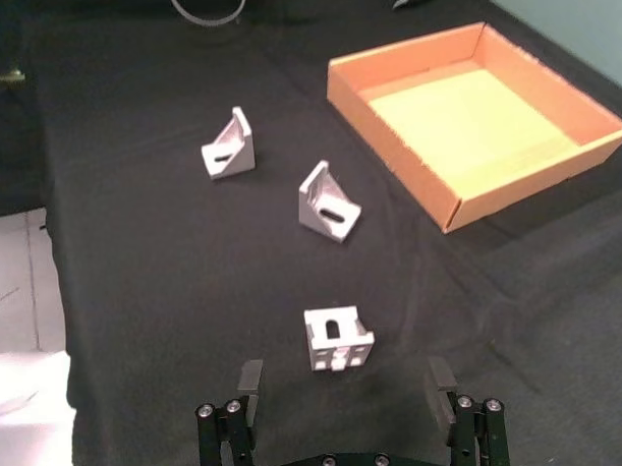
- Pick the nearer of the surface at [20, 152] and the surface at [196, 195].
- the surface at [196, 195]
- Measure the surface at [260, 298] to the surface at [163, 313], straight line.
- 67 millimeters
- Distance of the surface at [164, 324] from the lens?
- 270 millimeters
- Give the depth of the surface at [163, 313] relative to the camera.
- 275 millimeters
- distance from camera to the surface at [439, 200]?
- 316 millimeters
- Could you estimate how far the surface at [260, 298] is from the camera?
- 284 millimeters
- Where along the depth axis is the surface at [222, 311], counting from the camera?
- 277 millimeters
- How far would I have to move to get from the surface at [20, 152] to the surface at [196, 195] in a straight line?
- 1013 millimeters
